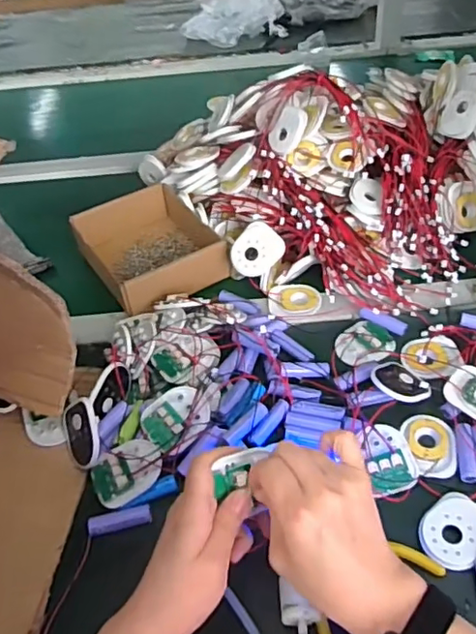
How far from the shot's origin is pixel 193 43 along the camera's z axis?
1.182m

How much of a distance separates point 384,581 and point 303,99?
0.542 m

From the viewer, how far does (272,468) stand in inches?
14.57

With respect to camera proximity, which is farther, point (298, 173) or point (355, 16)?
point (355, 16)

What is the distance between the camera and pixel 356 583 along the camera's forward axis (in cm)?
34.1

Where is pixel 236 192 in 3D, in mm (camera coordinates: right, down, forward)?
(-1, -146, 663)

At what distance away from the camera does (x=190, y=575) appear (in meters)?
0.366

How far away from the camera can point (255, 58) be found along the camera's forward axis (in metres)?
1.101

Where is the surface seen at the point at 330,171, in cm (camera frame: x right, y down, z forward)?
(11.1, -17.4, 67.5)

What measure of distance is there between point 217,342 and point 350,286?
154 mm

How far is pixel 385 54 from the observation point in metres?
1.081

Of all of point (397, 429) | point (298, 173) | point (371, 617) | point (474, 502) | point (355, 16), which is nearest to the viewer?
point (371, 617)

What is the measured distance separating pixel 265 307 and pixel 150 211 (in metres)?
0.230

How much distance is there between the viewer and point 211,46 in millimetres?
1164

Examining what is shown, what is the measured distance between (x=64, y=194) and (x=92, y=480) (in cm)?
41.6

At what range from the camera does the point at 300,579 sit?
0.348 metres

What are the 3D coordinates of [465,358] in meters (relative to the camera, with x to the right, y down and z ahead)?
(0.220, 0.040, 0.548)

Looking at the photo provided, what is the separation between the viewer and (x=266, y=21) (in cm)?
115.8

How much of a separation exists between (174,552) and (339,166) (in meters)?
0.454

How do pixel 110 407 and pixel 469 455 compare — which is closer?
pixel 469 455

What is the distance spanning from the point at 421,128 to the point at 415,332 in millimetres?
260

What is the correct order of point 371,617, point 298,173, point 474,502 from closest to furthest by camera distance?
point 371,617 → point 474,502 → point 298,173
